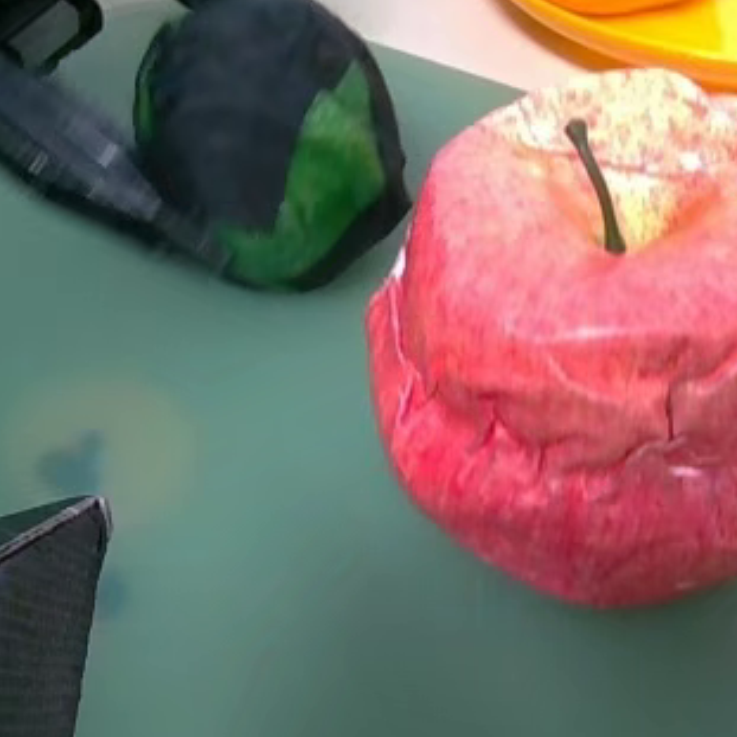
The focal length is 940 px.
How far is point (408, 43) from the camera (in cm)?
27.8
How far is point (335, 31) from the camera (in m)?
0.181
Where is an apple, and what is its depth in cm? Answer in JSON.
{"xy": [631, 375], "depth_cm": 11.3}
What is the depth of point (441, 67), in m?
0.263
